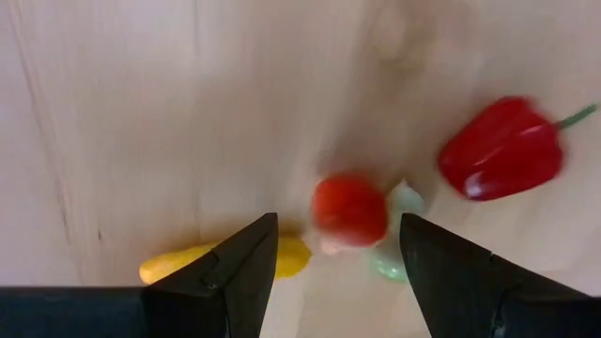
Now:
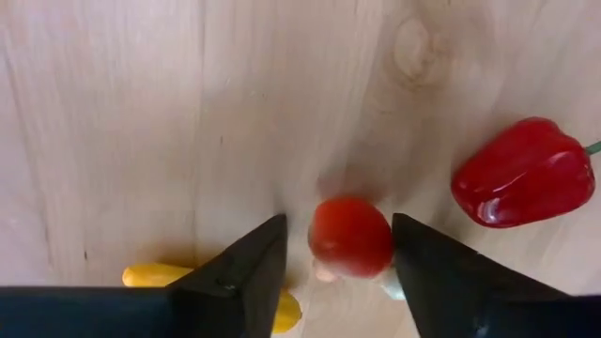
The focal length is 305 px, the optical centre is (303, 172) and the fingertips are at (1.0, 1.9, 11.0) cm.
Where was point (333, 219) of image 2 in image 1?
[332, 197]
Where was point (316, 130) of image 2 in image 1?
[308, 114]
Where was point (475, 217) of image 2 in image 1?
[461, 192]
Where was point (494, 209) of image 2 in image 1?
[476, 184]
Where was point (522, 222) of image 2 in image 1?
[502, 194]
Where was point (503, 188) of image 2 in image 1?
[483, 163]
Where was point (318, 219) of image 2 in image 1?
[318, 197]
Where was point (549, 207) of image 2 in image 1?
[525, 180]
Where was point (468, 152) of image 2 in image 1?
[450, 130]
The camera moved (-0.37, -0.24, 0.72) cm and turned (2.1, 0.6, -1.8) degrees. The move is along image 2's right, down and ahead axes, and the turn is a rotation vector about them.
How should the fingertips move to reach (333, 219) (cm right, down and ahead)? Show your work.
Match in image 1: (332, 197)
Lens distortion: small
With the camera's turn undone = (332, 197) rotated by (-2.1, -0.6, 1.8) degrees = (328, 209)
Parallax in y = 209 - 219 = -10 px
Pixels from centre = 209 - 172 = 37 px
Depth = (focal length * move down - pixels from centre * move ahead) / parallax = (305 * (-0.24) - 37 * 0.72) / (-10) = (-73.2 - 26.64) / (-10) = -99.84 / (-10) = 10.0 cm
Right of the camera = (x - centre x) * depth / focal length = (333 - 303) * 10.0 / 305 = 1.0 cm
Down from the camera = (y - centre y) * depth / focal length = (219 - 172) * 10.0 / 305 = 1.5 cm
From the fingertips = (right, down, depth) - fingertips = (1.0, 1.5, 10.0) - (1.0, 1.9, 11.0) = (0.0, -0.4, -1.0) cm
Would closing now pinch that exact spot? yes
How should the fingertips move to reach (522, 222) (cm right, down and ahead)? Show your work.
Match in image 1: (502, 194)
Lens distortion: small
With the camera's turn undone = (502, 194) rotated by (-2.1, -0.6, 1.8) degrees = (497, 211)
Parallax in x = 497 - 522 = -25 px
Pixels from centre = 497 - 303 = 194 px
Depth = (focal length * move right - pixels from centre * move ahead) / parallax = (305 * (-0.37) - 194 * 0.72) / (-25) = (-112.85 - 139.68) / (-25) = -252.53 / (-25) = 10.1 cm
Right of the camera: about 7.4 cm
Down from the camera: about 1.7 cm
From the fingertips = (right, down, depth) - fingertips = (7.4, 1.7, 10.1) - (1.0, 1.9, 11.0) = (6.4, -0.2, -0.9) cm
Would closing now pinch that exact spot? no
